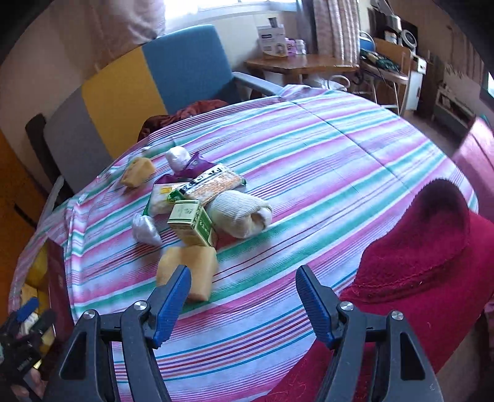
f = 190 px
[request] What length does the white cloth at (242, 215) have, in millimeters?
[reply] That's around 81 millimeters.
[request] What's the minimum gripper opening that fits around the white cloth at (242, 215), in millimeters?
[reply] 54 millimeters, roughly.
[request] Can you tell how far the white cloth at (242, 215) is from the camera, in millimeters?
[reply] Around 210 millimeters.
